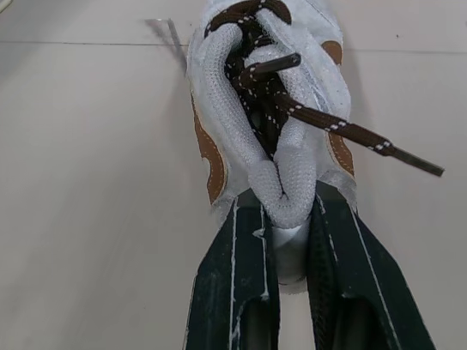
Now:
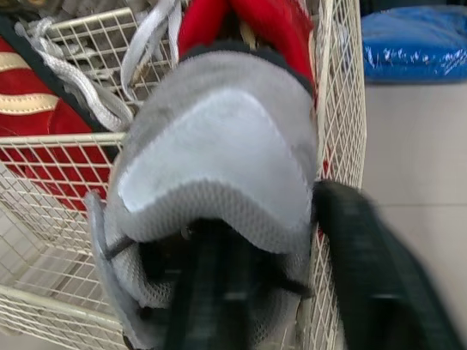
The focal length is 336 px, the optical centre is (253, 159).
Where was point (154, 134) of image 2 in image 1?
moved
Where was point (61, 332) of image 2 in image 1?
out of view
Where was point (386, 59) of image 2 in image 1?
out of view
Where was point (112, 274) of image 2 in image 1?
moved
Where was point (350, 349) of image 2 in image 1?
on the gripper
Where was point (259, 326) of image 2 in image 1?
on the gripper
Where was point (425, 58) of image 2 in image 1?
out of view
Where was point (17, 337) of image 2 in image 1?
out of view
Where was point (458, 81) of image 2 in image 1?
out of view
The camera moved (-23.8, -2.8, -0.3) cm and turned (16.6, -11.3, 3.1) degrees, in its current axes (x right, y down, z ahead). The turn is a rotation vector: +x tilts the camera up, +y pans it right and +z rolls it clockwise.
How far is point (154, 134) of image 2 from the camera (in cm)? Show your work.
Match in image 1: it moved, so can't triangulate
Estimated depth ≈ 6.8 cm
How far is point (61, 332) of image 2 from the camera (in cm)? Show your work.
Match in image 1: out of view, so can't triangulate
Estimated depth ≈ 19.0 cm
